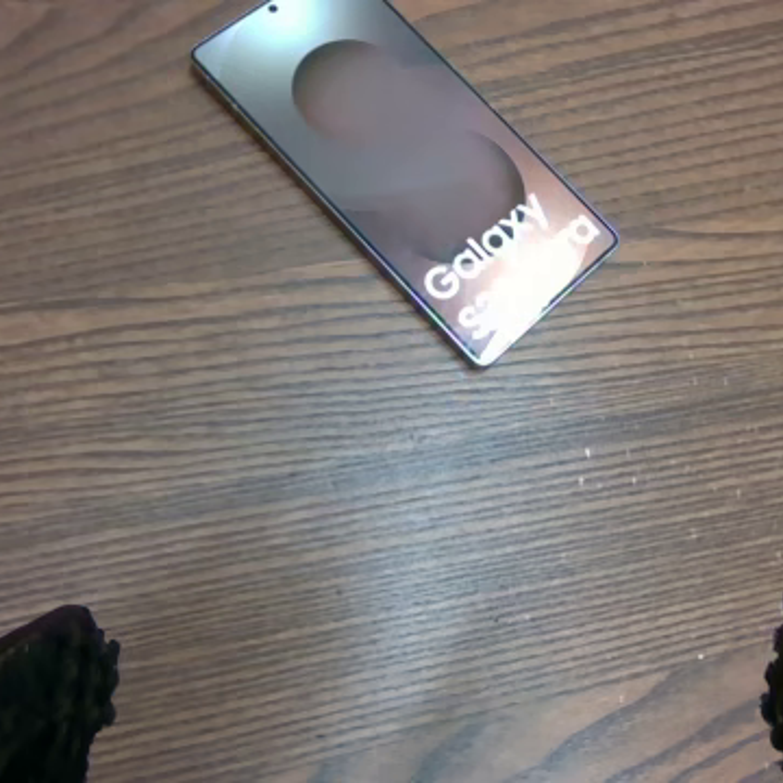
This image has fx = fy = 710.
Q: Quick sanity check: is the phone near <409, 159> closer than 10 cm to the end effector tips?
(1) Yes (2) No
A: (2) No
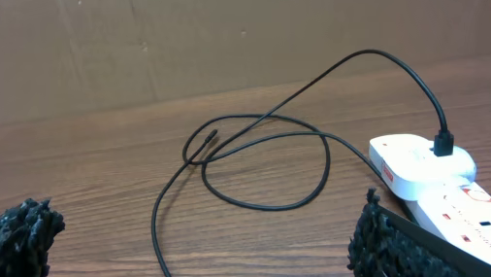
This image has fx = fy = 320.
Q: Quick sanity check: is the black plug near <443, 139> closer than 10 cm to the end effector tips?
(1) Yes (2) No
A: (2) No
